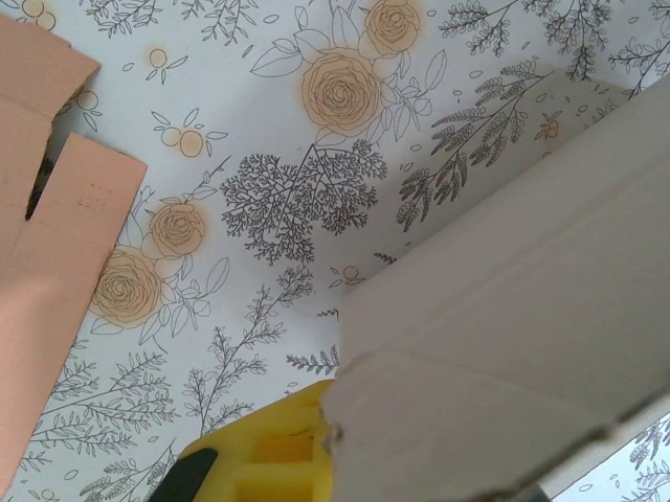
Operator: Depth to the spot at (298, 107), please.
Robot: About 20.1 cm
Operator: Next, the distance between the spot at (311, 286) and the spot at (14, 157).
Robot: About 14.5 cm
Operator: Which is closer: the spot at (336, 455), the spot at (14, 157)?
Robot: The spot at (336, 455)
